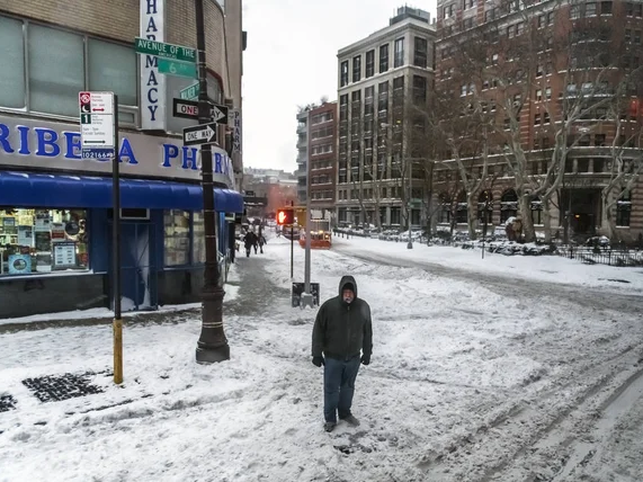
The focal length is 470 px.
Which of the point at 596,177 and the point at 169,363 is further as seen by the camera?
the point at 596,177

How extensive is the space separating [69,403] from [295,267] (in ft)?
54.5

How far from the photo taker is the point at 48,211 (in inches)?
410

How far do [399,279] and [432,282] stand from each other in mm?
1373

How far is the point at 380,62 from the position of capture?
79.8m

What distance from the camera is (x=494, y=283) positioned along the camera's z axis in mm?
17382

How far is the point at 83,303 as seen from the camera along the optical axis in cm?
1078

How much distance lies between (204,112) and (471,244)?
28.1 metres

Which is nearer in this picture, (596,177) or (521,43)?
(521,43)

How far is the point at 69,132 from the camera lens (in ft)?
33.7

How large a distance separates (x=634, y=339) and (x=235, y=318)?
858 cm

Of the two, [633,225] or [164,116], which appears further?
[633,225]

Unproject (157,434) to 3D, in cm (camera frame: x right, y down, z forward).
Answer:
(-182, 214, 518)

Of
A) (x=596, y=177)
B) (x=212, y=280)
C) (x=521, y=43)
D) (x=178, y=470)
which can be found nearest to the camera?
(x=178, y=470)

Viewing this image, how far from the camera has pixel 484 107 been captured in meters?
50.9

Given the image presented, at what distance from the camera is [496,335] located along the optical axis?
975cm

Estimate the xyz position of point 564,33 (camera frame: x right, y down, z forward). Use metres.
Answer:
(14.58, -12.45, 27.93)

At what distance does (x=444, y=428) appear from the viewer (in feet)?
17.9

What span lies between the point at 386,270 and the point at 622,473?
16432 mm

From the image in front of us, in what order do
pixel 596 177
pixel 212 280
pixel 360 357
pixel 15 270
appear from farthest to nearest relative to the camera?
pixel 596 177
pixel 15 270
pixel 212 280
pixel 360 357

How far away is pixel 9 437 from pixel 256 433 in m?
2.59

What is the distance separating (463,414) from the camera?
5.83m

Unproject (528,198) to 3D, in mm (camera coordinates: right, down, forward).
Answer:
(13492, -2748, 30339)
